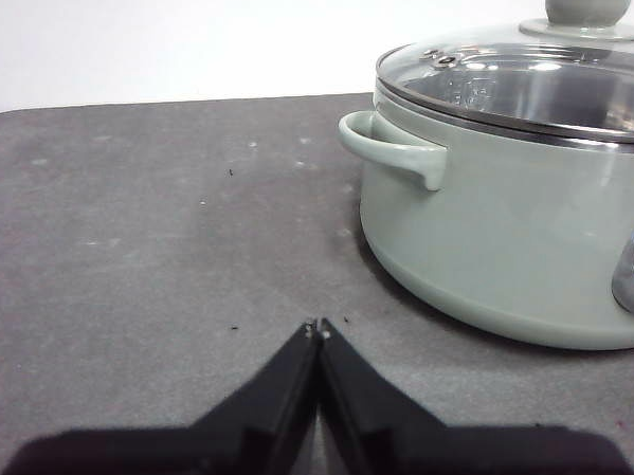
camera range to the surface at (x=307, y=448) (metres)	0.12
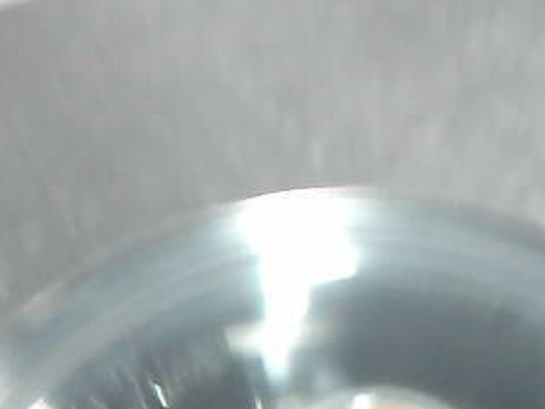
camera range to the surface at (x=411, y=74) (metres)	0.51
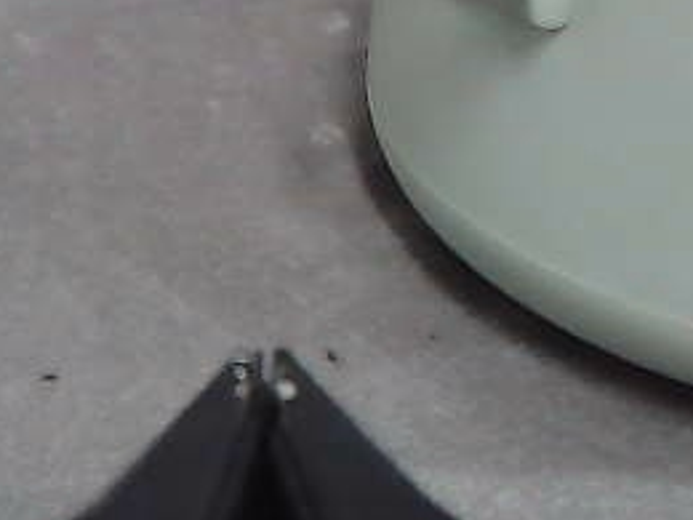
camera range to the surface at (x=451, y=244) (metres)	0.33
